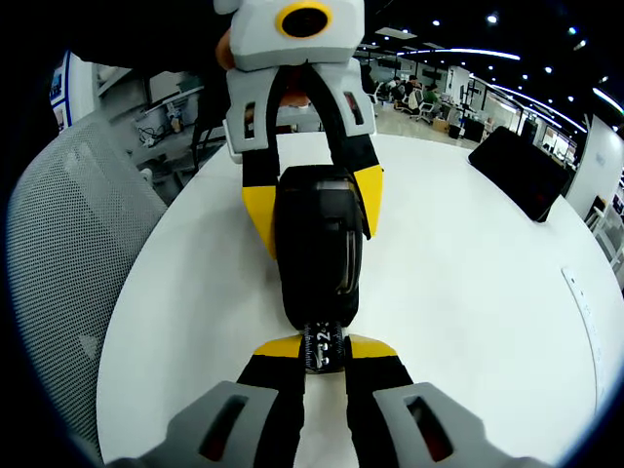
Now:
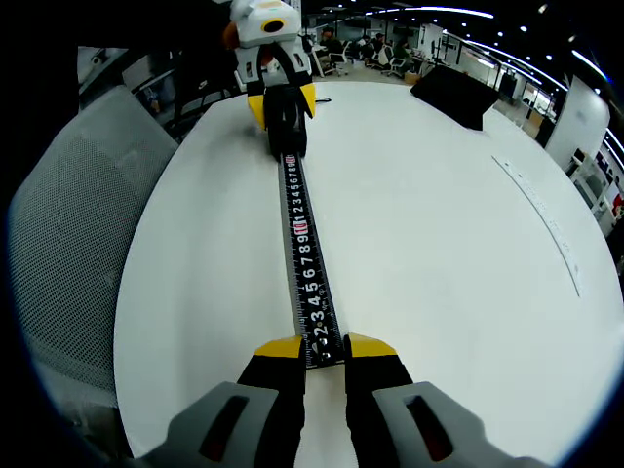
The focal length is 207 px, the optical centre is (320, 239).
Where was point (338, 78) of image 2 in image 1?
hidden
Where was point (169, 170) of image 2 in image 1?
[142, 255]
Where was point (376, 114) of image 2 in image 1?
[442, 204]
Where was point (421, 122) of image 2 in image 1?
[493, 218]
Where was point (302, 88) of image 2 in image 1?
[358, 175]
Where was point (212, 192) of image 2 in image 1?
[186, 351]
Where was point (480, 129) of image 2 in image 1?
[544, 220]
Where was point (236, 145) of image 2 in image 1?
[232, 246]
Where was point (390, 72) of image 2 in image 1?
[419, 117]
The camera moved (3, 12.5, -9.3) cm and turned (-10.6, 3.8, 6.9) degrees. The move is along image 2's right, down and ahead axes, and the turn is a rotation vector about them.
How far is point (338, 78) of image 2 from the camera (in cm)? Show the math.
Same point in image 1: hidden, so can't triangulate
Depth ~ 294.0 cm
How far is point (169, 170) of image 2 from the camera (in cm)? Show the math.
Same point in image 1: (142, 255)
Lens distortion: too large to triangulate
Depth ~ 25.6 cm
